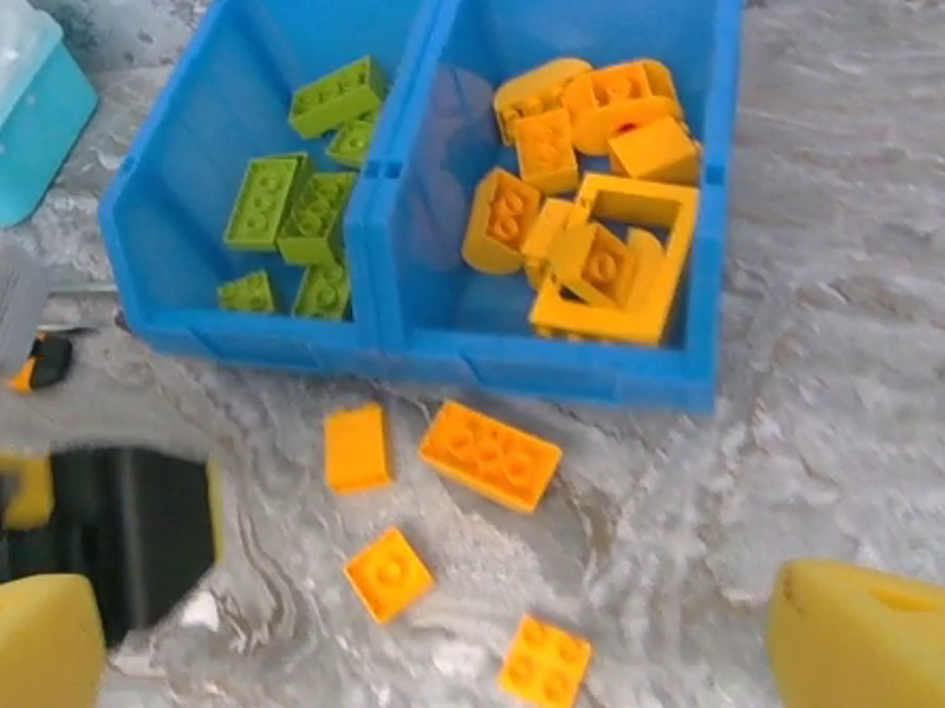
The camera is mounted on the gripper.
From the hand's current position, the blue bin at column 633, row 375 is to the right.
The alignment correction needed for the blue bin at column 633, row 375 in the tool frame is 9cm to the right and 11cm down.
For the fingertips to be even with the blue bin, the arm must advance 24cm.
